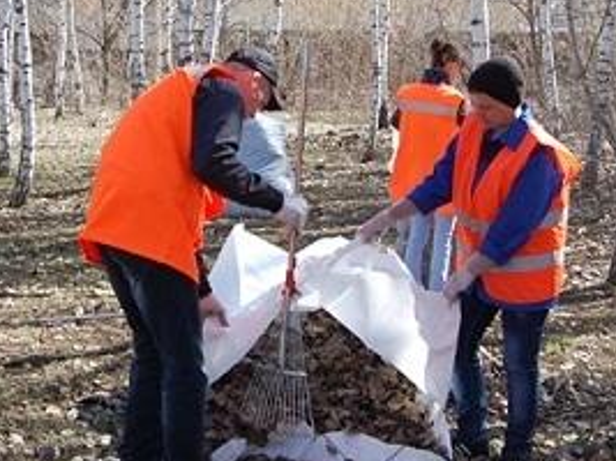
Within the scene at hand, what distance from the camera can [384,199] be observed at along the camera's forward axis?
1365cm

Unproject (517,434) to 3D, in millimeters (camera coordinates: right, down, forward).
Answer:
(786, 766, 4644)

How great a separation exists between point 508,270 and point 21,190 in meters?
9.17

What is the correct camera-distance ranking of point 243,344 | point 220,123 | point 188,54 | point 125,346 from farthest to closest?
point 188,54 → point 125,346 → point 243,344 → point 220,123

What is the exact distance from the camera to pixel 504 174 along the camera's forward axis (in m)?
4.31

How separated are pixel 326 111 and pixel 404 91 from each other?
2175cm

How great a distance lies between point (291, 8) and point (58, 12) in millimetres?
7671

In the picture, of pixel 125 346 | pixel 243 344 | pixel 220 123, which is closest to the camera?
pixel 220 123

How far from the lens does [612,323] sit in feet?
24.5

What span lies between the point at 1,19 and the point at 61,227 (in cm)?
339

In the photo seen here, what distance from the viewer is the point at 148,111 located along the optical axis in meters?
3.82

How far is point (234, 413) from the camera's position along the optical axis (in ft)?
15.4

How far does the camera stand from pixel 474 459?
15.7 ft

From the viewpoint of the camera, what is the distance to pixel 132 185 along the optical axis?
379 centimetres

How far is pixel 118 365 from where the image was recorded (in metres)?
6.13

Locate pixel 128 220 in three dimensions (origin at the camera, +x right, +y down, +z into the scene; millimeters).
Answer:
(-558, -32, 3789)

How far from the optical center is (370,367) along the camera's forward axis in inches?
189

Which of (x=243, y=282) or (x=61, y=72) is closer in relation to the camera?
(x=243, y=282)

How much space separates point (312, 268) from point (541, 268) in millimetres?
858

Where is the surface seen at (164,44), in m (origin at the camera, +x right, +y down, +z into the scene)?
(-2.94, -3.81, 25.14)

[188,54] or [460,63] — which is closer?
[460,63]

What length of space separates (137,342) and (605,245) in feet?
22.9

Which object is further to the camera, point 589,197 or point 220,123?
point 589,197
